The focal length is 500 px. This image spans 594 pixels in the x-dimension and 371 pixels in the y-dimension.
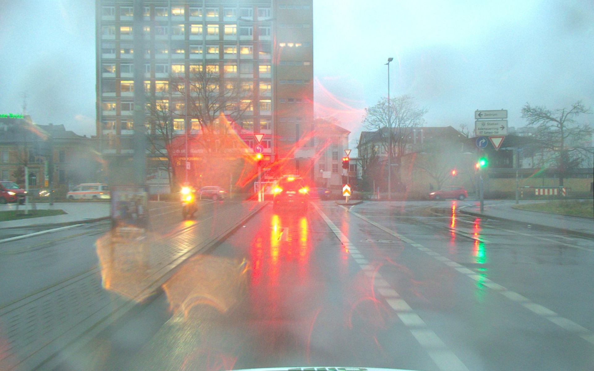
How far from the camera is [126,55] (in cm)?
795

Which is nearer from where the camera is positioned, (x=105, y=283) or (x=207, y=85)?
(x=105, y=283)

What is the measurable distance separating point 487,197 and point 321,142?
31.4 metres

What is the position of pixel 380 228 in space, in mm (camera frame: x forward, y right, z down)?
(34401, 5436, 3032)

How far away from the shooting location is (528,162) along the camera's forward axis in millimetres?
26458

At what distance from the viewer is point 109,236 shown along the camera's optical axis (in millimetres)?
7731

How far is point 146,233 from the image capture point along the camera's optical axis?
7.77 m

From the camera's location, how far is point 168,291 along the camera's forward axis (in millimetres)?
6740

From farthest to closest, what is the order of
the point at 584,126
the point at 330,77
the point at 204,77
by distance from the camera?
the point at 330,77
the point at 204,77
the point at 584,126

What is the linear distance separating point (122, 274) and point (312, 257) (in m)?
27.5

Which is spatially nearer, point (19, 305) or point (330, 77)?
point (19, 305)

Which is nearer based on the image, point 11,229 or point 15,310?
point 15,310

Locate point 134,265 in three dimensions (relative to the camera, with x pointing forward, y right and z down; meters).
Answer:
(7.99, -2.68, 1.27)

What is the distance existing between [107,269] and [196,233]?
540cm

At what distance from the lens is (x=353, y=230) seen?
113 feet

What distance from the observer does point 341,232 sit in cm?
3460

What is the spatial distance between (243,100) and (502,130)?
16876 millimetres

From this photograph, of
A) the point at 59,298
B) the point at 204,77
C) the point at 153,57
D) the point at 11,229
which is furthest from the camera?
the point at 204,77

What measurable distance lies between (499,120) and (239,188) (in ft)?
56.7

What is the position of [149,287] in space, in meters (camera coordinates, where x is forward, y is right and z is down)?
(6.47, -1.98, 1.30)

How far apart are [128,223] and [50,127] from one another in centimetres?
3613

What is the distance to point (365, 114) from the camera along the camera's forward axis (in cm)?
3748

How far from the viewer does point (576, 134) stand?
25375 mm
